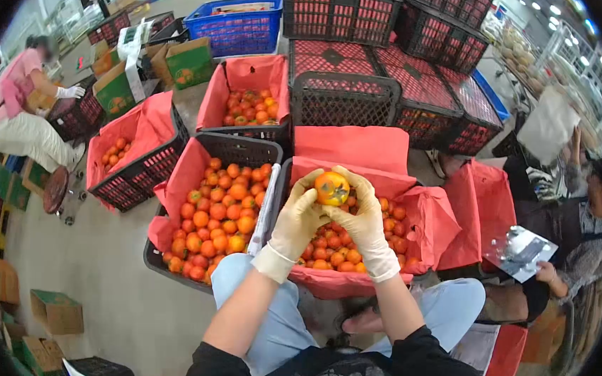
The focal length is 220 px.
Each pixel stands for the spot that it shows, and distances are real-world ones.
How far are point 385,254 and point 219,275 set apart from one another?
12.07 inches

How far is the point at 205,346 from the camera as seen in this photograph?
267 millimetres

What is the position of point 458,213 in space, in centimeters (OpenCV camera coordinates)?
(68.0, 10.6, 76.0)

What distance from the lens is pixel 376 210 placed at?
1.118 feet

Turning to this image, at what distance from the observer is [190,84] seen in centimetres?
118.5

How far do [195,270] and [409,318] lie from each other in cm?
58.0

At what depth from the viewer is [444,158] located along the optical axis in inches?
42.07

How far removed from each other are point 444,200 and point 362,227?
492 millimetres

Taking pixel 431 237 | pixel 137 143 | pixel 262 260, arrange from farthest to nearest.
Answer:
pixel 137 143 > pixel 431 237 > pixel 262 260

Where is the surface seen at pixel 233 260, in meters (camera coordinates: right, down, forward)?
(-0.127, 0.137, 0.382)

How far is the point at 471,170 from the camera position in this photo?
71.1 centimetres

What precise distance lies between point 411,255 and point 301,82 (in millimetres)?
667

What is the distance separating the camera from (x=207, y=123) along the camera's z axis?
76.2 cm

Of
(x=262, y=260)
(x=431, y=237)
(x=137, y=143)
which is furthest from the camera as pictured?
(x=137, y=143)

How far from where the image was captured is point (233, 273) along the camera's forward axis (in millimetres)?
359

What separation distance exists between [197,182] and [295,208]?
61.2 cm

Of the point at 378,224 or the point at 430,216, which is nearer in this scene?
the point at 378,224

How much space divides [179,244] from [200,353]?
43.1 cm

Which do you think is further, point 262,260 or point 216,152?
point 216,152

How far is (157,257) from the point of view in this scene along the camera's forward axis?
0.551m

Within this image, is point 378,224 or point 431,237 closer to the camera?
point 378,224

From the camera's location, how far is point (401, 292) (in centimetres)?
33.8

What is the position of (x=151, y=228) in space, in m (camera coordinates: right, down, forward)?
(-0.435, 0.116, 0.519)
